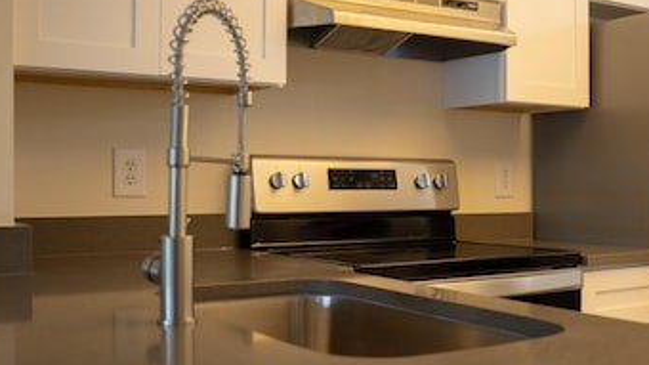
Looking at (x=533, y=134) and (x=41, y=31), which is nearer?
(x=41, y=31)

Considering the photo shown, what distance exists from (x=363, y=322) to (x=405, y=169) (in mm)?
1291

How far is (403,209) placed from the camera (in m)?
2.74

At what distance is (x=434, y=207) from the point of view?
110 inches

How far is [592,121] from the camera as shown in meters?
2.92

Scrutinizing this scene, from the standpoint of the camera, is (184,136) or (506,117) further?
(506,117)

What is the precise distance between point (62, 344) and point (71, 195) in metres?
1.33

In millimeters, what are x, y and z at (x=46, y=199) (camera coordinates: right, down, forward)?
(-721, 46, 2257)

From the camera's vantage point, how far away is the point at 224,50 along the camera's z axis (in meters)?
2.18

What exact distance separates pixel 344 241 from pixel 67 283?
3.67 feet

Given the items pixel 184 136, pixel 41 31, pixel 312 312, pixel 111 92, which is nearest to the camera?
pixel 184 136

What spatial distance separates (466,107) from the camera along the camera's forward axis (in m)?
2.90

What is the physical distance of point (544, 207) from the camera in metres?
3.11

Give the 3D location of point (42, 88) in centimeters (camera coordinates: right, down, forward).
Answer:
(-73, -24, 226)

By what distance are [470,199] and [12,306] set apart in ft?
6.39

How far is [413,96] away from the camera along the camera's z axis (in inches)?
113

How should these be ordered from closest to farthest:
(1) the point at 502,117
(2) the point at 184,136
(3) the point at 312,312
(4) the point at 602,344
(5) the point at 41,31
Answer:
(4) the point at 602,344 → (2) the point at 184,136 → (3) the point at 312,312 → (5) the point at 41,31 → (1) the point at 502,117

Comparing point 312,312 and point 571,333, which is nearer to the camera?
point 571,333

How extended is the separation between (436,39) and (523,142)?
82 cm

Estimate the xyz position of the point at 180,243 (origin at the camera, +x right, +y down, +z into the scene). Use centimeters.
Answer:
(-20, 8, 117)

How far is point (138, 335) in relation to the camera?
3.55ft

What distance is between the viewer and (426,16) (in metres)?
2.48

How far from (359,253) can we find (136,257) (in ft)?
2.13
